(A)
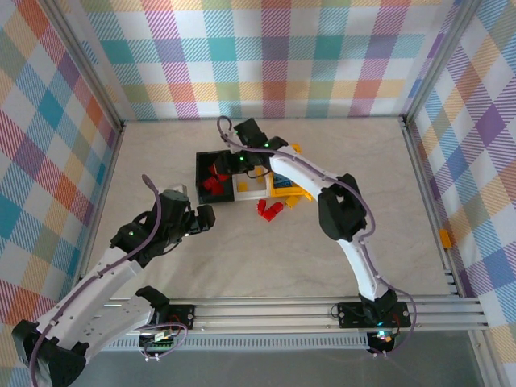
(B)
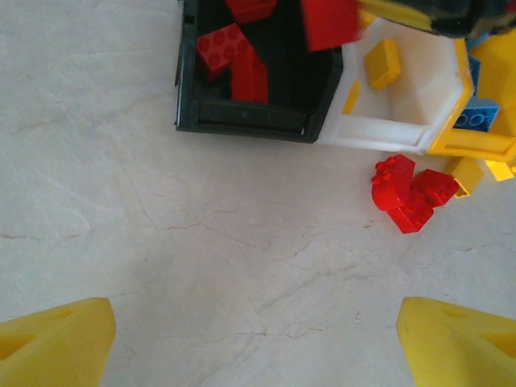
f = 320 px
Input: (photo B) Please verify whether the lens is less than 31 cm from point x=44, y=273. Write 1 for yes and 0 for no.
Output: 1
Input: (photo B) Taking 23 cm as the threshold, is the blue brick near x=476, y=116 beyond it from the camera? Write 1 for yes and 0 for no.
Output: 1
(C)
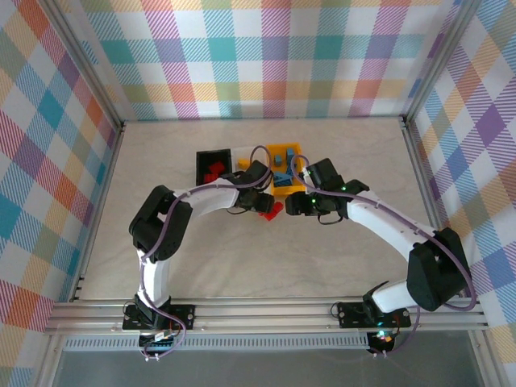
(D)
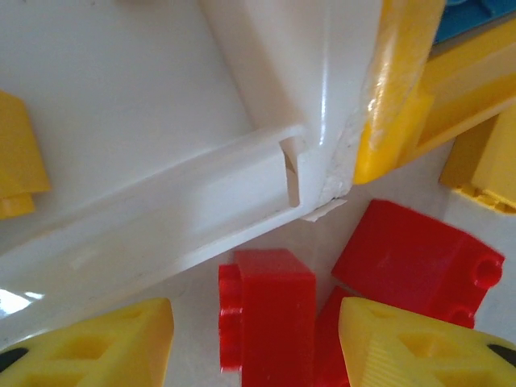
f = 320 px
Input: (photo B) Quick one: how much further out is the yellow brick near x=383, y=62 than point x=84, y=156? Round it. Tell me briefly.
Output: About 9 cm.
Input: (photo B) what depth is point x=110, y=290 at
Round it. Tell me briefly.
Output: About 23 cm.
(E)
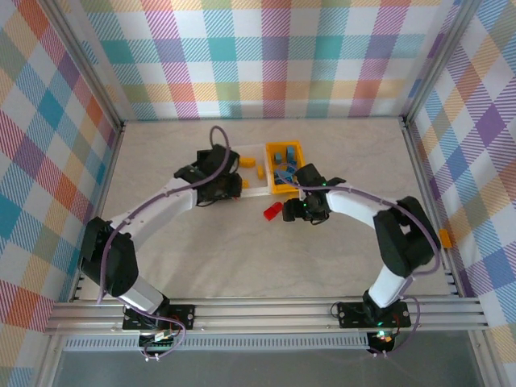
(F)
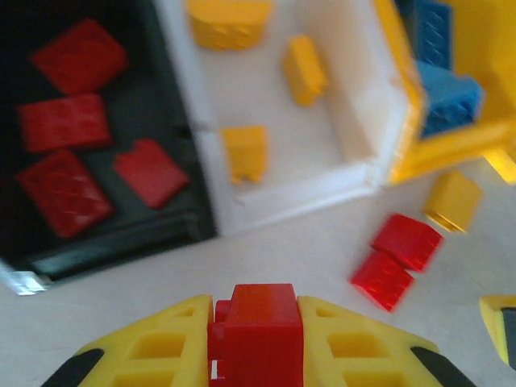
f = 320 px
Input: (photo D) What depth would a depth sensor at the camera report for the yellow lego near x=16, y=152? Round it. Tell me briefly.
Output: 9 cm.
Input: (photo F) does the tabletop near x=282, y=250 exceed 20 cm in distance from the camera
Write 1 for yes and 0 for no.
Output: 1
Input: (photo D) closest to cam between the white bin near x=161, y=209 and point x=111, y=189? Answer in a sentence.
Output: The white bin near x=161, y=209 is closer.
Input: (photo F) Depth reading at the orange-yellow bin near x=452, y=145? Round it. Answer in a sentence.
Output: It's about 22 cm away.
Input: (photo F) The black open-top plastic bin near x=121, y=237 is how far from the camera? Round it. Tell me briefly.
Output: Estimated at 18 cm.
